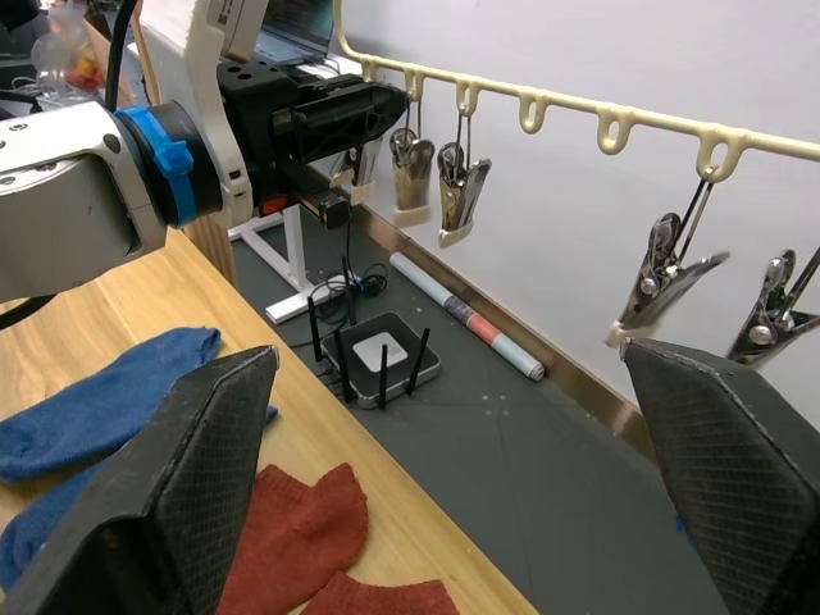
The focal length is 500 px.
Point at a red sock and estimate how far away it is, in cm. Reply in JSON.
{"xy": [346, 596], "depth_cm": 28.8}
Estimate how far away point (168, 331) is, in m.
0.441
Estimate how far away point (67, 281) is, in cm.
19.2
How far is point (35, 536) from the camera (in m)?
0.292
